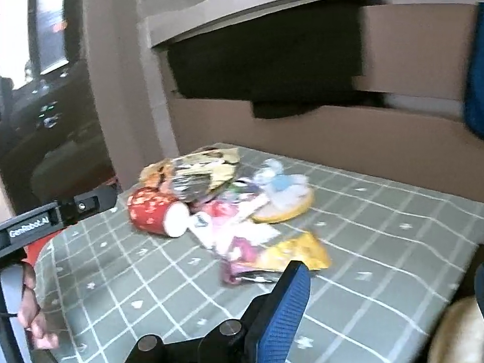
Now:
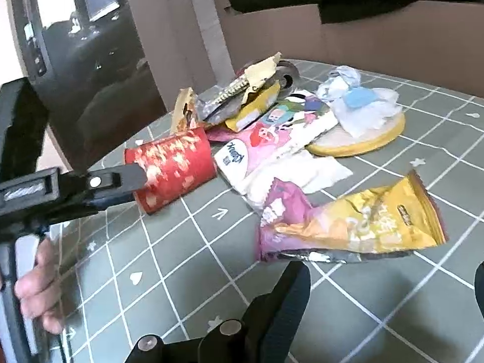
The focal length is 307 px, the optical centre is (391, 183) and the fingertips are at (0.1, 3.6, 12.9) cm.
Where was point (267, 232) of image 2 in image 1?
[232, 264]
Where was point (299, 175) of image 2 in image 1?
[247, 234]
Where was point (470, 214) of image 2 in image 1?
[351, 252]
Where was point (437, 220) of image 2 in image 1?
[328, 255]
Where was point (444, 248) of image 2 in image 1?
[332, 270]
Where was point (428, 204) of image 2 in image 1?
[323, 247]
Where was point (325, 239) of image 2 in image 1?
[267, 268]
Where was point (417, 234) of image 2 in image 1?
[316, 262]
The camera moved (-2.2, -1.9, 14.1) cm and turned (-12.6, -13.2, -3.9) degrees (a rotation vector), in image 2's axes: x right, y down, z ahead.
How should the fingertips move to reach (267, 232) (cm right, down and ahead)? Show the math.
In image 1: (232, 264)
Lens distortion: too large to triangulate
Depth by eye: about 17.2 cm
Right of the camera: about -7.4 cm
Down from the camera: about 2.9 cm
Offset = (right, down, depth) - fingertips = (-7.4, 2.9, 17.2) - (0.1, 3.6, 12.9) = (-7.5, -0.7, 4.3) cm
Between the fingers? no
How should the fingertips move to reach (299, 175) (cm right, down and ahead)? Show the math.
In image 1: (247, 234)
Lens distortion: too large to triangulate
Depth by eye: about 23.0 cm
Right of the camera: about -7.1 cm
Down from the camera: about -0.6 cm
Offset = (right, down, depth) - fingertips = (-7.1, -0.6, 23.0) - (0.1, 3.6, 12.9) = (-7.2, -4.2, 10.1) cm
Between the fingers? no
